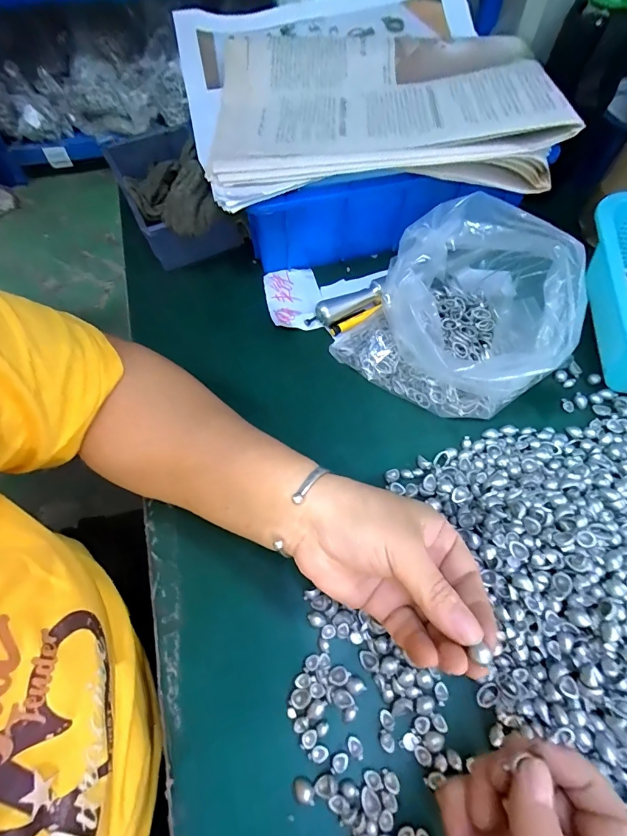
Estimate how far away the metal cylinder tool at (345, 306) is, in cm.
37.1
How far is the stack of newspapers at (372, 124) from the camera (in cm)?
35.7
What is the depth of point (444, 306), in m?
0.275
